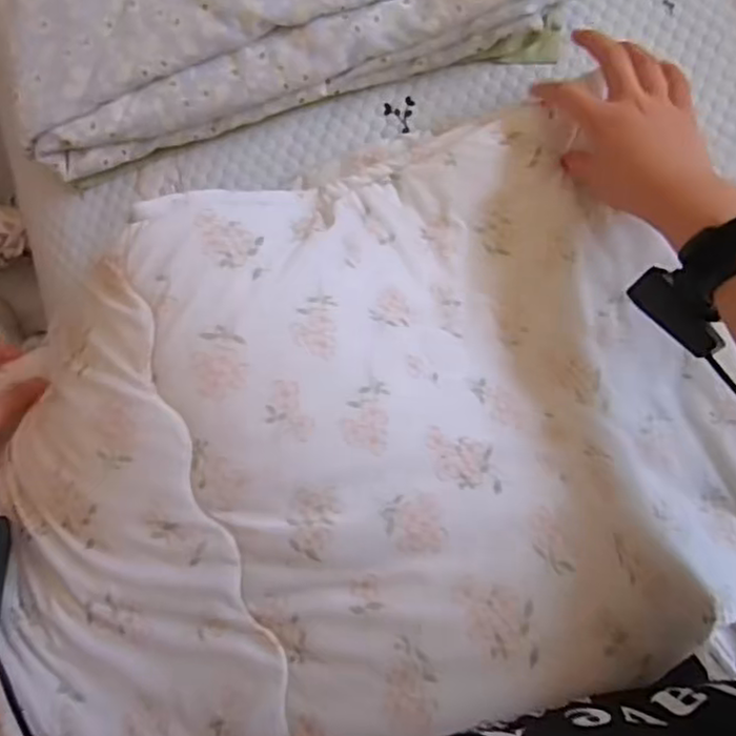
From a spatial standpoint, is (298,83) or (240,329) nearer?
(240,329)

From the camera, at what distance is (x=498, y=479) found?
449mm

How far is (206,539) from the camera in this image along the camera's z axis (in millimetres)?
431

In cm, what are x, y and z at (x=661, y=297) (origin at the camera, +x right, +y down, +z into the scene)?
(20.3, -5.1, 48.1)

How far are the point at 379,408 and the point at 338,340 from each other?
5.3cm

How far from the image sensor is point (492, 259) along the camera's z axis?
54.5 centimetres

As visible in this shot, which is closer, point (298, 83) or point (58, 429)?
point (58, 429)

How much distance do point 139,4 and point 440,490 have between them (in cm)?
44.6

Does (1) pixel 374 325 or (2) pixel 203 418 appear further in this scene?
(1) pixel 374 325

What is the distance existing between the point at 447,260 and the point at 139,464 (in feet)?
0.909

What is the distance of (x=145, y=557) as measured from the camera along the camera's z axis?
437 millimetres

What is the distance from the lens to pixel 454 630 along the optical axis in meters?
0.414

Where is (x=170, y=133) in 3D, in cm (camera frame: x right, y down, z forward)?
(-17.4, -20.6, 57.5)

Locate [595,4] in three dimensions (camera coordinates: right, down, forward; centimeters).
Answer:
(20.0, -32.4, 59.4)

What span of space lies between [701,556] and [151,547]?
374 millimetres

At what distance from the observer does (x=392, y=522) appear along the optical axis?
0.426 metres

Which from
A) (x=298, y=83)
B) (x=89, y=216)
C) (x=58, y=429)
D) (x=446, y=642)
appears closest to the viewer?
(x=446, y=642)

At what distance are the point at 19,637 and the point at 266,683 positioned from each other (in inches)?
6.92

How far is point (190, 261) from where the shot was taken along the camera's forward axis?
1.431 feet

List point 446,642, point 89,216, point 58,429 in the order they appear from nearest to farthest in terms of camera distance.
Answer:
point 446,642 < point 58,429 < point 89,216

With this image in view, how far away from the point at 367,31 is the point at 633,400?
361 millimetres

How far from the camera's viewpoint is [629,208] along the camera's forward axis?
50.3cm

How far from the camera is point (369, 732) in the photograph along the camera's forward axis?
16.02 inches
